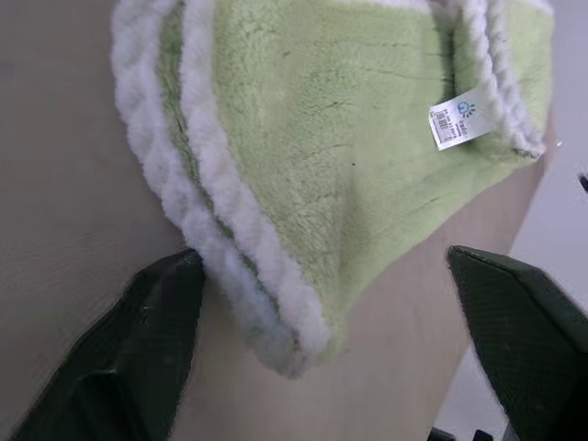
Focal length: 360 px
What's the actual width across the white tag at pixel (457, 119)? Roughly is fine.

approx. 33 millimetres

